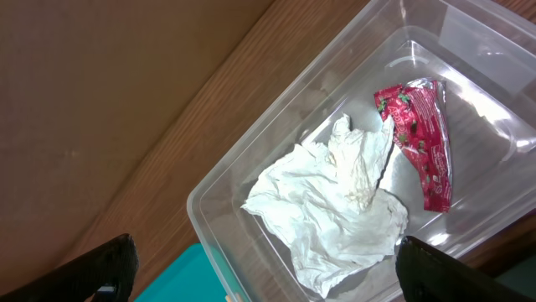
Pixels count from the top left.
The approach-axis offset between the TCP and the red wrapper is 8.0 inches.
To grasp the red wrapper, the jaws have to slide right.
